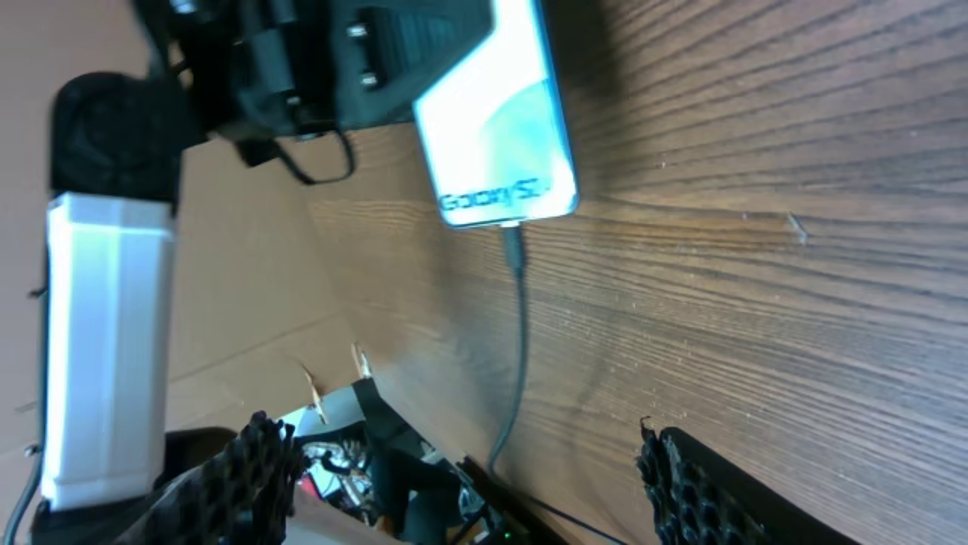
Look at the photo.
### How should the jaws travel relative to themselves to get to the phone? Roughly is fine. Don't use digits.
Right: zero centimetres, up: four centimetres, forward: sixteen centimetres

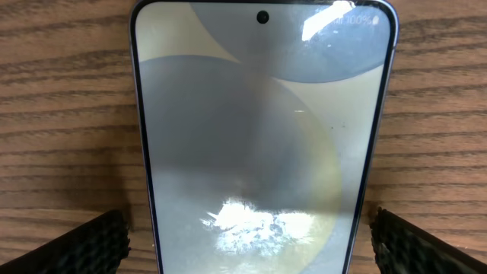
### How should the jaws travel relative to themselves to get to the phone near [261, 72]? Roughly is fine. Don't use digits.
Right: one centimetre, up: six centimetres, forward: zero centimetres

